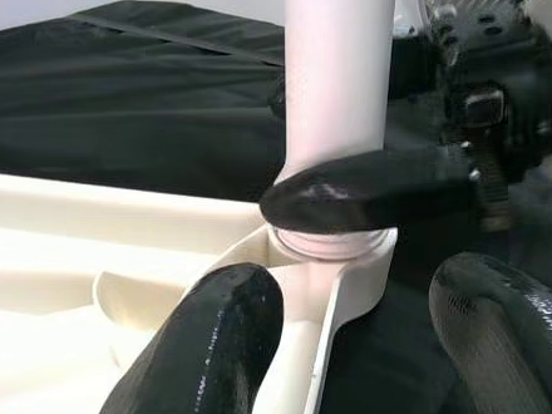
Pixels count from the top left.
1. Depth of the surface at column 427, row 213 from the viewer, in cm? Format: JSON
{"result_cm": 17}
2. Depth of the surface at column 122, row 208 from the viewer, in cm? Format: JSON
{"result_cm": 22}
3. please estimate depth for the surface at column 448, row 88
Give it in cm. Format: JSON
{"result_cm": 18}
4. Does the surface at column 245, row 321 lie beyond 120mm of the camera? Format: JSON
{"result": false}
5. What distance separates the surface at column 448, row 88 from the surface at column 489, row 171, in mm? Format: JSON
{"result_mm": 33}
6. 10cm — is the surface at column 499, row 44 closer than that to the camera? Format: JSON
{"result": false}
